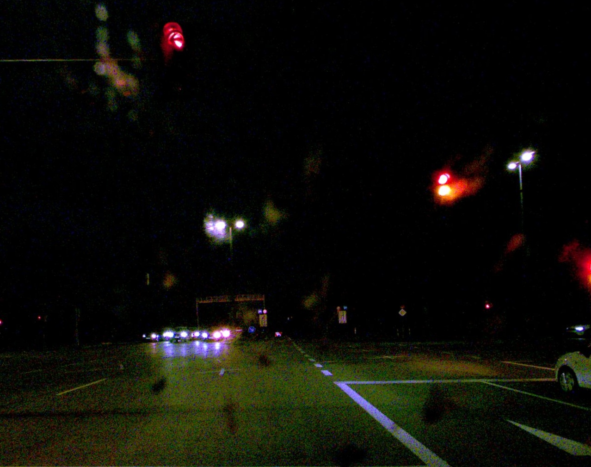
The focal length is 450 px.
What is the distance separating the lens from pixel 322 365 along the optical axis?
1701 cm

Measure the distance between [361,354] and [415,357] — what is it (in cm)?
376

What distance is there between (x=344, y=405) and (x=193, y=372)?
7.93m

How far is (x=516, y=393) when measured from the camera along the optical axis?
943 cm

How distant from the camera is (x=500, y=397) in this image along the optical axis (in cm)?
890

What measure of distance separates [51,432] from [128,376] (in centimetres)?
827

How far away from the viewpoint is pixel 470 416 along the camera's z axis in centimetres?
713

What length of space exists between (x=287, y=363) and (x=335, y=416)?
11732mm

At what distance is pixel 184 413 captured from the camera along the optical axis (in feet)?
24.5

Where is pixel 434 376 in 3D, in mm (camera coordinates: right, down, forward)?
(4031, 4055, 12761)

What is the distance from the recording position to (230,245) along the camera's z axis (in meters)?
42.9

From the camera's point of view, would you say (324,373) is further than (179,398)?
Yes

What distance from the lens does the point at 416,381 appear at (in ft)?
38.2

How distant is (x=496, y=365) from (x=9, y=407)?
15.0m

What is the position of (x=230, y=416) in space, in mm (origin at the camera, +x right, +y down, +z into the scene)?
(-1112, 3045, 7190)

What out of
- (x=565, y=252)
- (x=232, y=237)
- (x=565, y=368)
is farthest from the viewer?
(x=565, y=252)

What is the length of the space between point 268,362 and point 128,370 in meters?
5.90

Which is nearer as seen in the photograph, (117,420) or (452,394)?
(117,420)

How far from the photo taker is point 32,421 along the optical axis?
683 centimetres

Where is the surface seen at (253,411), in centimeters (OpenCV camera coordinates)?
(-75, 311, 762)

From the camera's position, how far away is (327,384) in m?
11.1

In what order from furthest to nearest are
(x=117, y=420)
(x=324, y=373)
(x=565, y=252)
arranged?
1. (x=565, y=252)
2. (x=324, y=373)
3. (x=117, y=420)

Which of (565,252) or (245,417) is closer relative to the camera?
(245,417)
